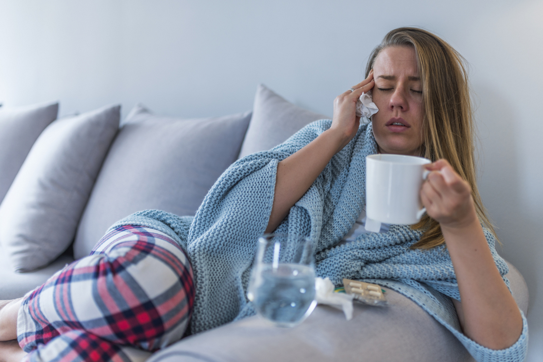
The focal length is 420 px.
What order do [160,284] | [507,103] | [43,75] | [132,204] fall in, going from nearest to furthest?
[160,284]
[507,103]
[132,204]
[43,75]

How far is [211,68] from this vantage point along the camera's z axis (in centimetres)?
180

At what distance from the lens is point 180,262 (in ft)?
2.45

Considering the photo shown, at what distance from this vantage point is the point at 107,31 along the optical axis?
2.13 m

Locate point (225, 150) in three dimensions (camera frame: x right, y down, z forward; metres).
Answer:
(-0.16, -0.10, 1.43)

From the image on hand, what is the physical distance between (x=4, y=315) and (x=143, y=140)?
752mm

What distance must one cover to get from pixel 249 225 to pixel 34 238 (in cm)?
89

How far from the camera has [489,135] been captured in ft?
3.90

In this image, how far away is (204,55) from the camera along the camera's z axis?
5.95ft

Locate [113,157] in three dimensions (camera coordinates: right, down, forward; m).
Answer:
(-0.59, -0.09, 1.57)

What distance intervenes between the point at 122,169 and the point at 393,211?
1115 millimetres

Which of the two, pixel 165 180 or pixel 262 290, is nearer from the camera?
pixel 262 290

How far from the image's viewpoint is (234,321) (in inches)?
27.4

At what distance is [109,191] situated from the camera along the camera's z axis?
4.84 ft

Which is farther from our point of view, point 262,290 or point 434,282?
point 434,282

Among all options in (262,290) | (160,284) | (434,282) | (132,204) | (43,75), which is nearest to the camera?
(262,290)

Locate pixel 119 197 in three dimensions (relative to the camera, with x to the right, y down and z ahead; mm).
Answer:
(-518, 56, 1429)

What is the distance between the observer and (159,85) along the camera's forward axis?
6.52 feet

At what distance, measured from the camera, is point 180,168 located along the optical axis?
4.58 feet

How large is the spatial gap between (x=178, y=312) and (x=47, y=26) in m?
2.26

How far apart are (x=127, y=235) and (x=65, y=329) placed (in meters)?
0.19

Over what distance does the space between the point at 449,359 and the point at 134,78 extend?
1849 millimetres

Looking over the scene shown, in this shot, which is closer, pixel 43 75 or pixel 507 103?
pixel 507 103
